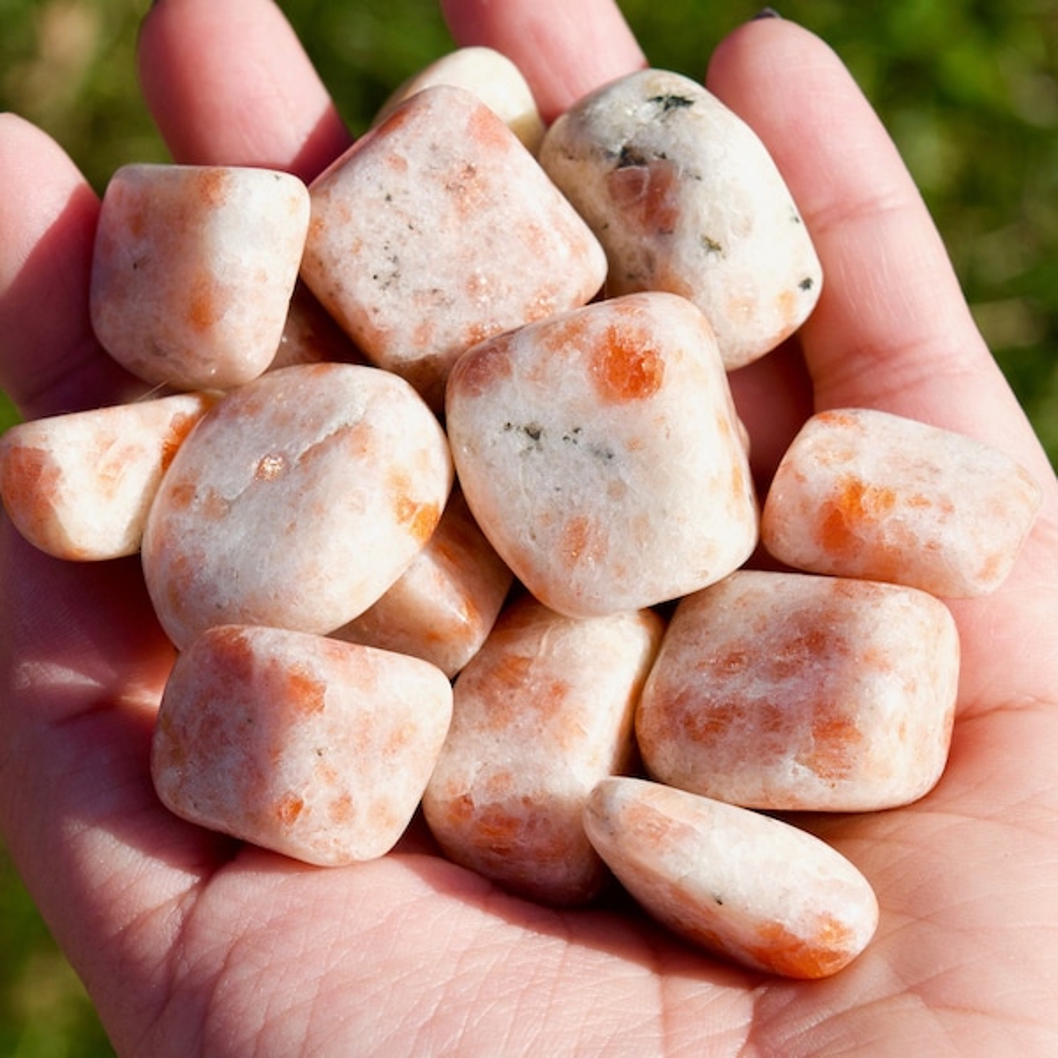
true width of the polished stone at (688, 207) (cm)	2
the polished stone at (688, 207) size along longest axis (cm)	3
distance between the polished stone at (688, 207) and the elongated oval stone at (803, 693) (cm)	5
